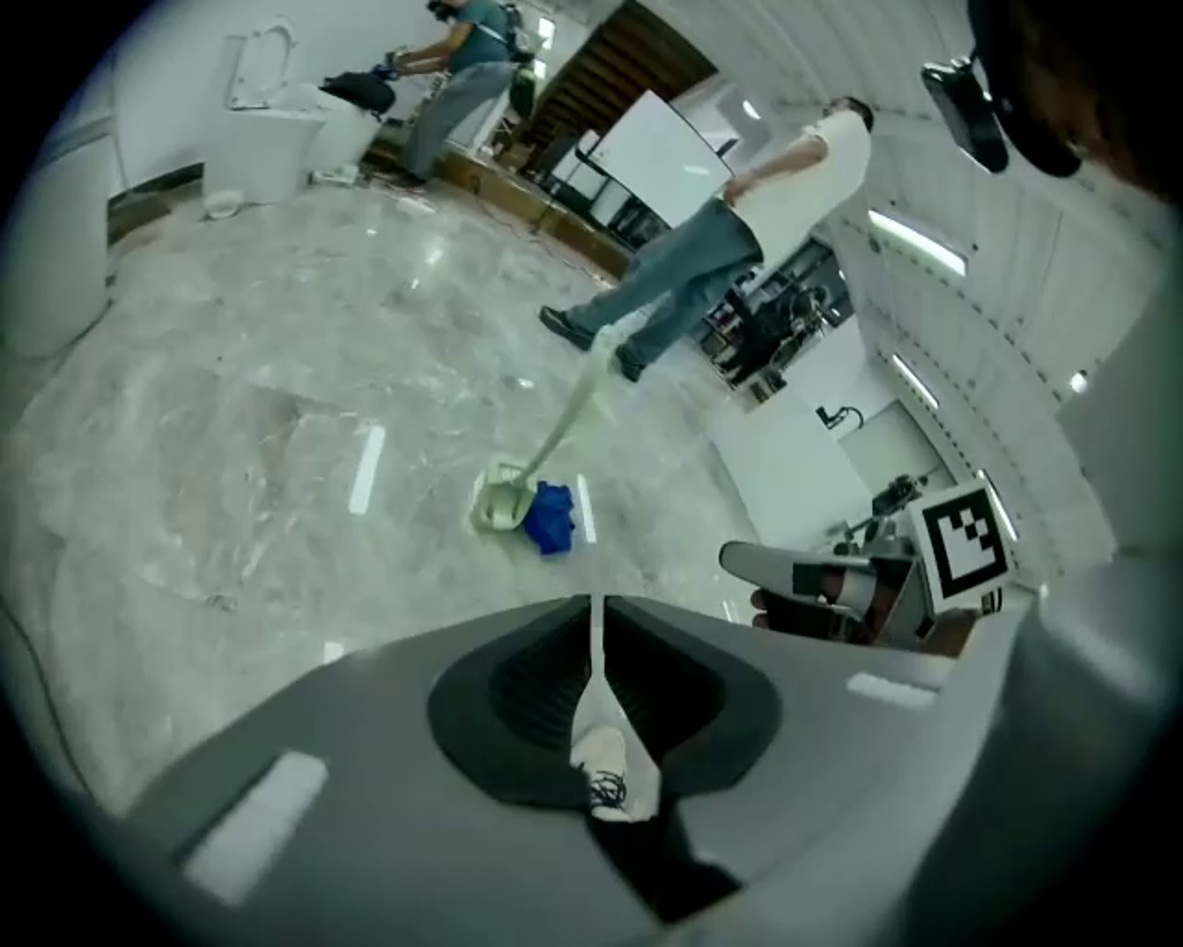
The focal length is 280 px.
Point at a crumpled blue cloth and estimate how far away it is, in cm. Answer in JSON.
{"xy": [549, 520], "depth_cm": 53.0}
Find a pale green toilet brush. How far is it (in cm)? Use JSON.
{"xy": [503, 498], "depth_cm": 48.9}
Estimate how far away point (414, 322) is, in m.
0.667
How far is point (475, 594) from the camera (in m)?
0.429
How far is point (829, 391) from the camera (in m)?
5.328
